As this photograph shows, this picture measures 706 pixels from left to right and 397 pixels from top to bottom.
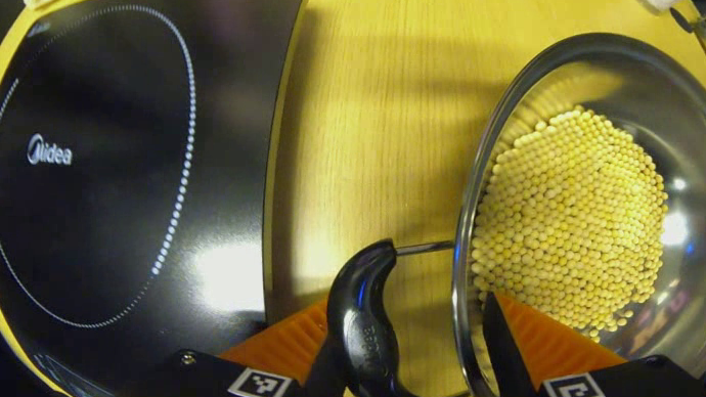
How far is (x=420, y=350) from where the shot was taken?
6.77 inches

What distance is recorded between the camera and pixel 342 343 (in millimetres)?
105

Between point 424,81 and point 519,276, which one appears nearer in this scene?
point 519,276

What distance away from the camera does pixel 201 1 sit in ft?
0.458

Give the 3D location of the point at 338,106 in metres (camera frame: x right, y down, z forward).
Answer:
(-0.010, -0.061, 0.187)

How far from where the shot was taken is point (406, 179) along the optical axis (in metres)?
0.185

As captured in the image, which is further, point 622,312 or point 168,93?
point 622,312

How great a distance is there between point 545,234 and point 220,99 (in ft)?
0.648

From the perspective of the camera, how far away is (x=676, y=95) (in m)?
0.123

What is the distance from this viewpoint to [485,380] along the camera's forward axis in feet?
0.337

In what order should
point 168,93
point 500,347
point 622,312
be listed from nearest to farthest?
point 500,347 → point 168,93 → point 622,312

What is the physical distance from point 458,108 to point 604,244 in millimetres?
147

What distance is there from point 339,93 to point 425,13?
10.0cm

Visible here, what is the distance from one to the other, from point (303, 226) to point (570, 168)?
0.172 metres

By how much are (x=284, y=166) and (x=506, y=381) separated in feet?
0.514

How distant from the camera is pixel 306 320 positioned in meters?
0.121

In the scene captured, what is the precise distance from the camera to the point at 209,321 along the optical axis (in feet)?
0.408

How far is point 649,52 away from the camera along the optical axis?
4.38 inches

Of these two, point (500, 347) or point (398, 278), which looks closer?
point (500, 347)

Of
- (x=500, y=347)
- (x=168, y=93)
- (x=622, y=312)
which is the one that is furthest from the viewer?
(x=622, y=312)

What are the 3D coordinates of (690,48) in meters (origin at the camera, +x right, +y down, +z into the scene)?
(0.475, -0.237, 0.227)

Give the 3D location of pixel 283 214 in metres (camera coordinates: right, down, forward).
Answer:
(-0.038, 0.010, 0.178)
